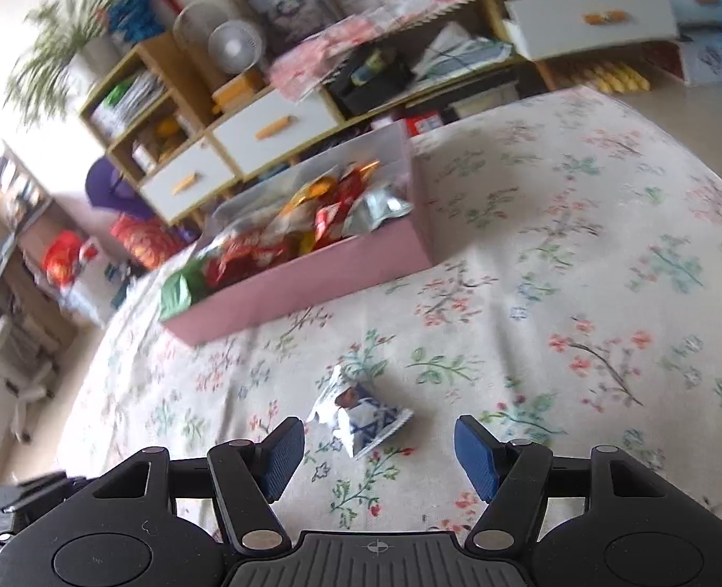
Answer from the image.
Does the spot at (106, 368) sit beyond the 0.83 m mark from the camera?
No.
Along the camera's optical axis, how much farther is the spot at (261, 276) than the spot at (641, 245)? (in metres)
0.095 m.
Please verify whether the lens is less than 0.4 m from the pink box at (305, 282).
Yes.
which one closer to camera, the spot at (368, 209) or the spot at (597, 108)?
The spot at (368, 209).
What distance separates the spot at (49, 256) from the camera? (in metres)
1.432 m.
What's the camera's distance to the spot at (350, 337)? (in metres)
0.257 m.
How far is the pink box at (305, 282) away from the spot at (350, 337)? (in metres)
0.056 m.
